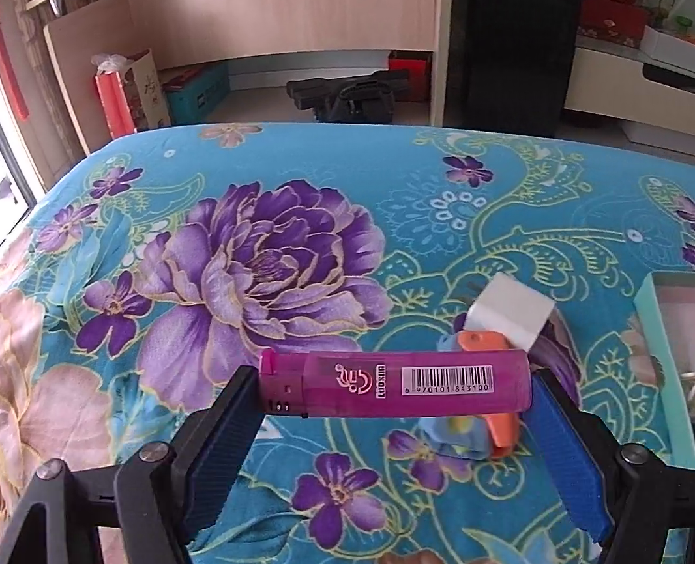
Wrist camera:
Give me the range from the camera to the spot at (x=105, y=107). 1089 millimeters
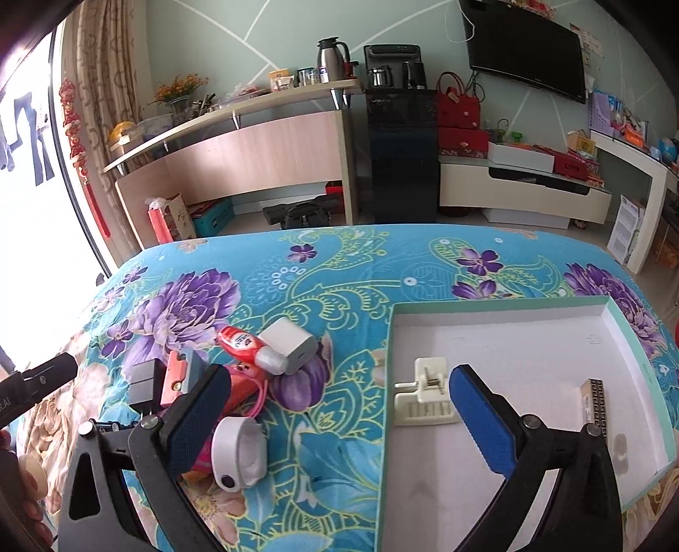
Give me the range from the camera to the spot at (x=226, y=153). 1258 millimeters
